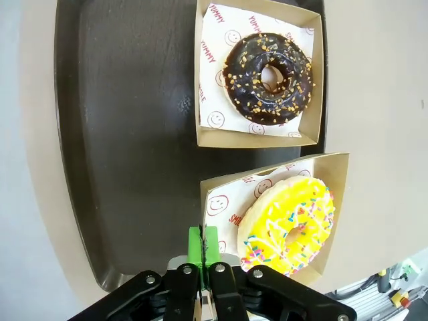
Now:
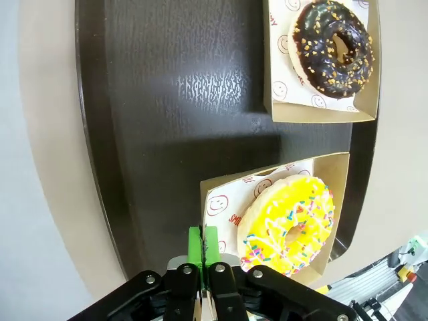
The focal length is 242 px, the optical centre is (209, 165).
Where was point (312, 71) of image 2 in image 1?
[238, 102]
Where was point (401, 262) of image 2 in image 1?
[394, 287]
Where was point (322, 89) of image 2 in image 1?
[250, 118]
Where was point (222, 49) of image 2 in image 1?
[166, 85]
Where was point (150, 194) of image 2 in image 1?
[112, 201]
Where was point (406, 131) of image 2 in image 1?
[374, 154]
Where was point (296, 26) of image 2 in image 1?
[225, 62]
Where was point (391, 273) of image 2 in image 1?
[384, 298]
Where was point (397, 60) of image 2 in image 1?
[360, 82]
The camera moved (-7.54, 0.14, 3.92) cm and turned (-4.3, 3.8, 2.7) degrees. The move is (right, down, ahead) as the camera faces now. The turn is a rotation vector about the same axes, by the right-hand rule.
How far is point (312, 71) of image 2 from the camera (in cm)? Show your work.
Match in image 1: (238, 102)
Lens distortion: too large to triangulate
Depth by eye ≈ 17.7 cm
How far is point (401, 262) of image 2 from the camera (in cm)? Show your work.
Match in image 1: (394, 287)
Lens distortion: too large to triangulate
Depth by eye ≈ 69.7 cm
